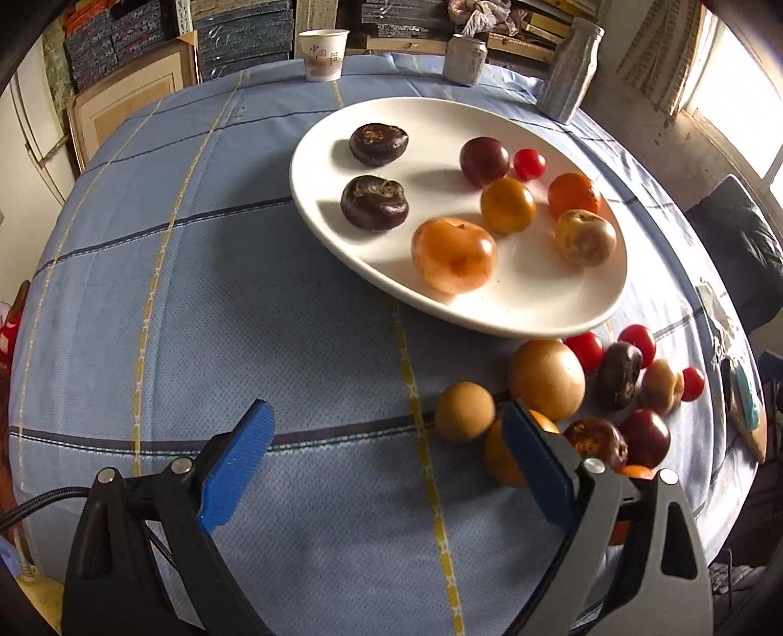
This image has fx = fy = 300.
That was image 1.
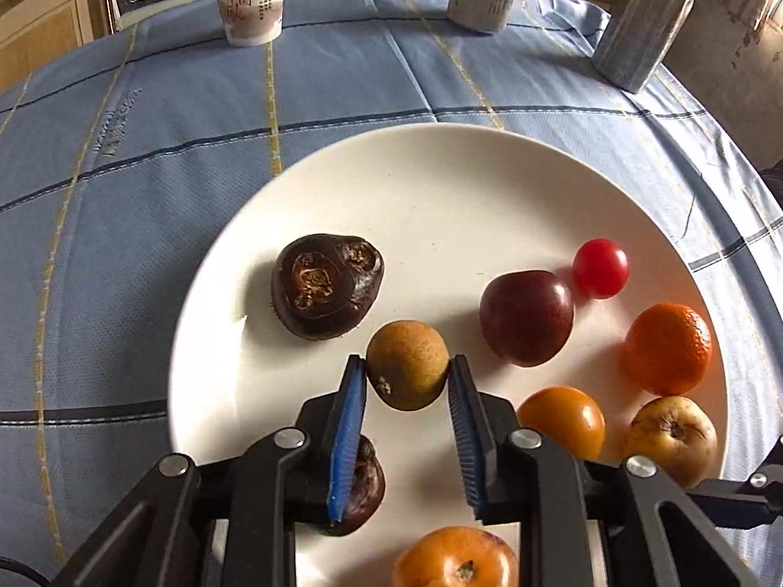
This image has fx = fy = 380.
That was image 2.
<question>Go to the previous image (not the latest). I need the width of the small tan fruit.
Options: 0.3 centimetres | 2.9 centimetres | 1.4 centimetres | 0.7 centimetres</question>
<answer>2.9 centimetres</answer>
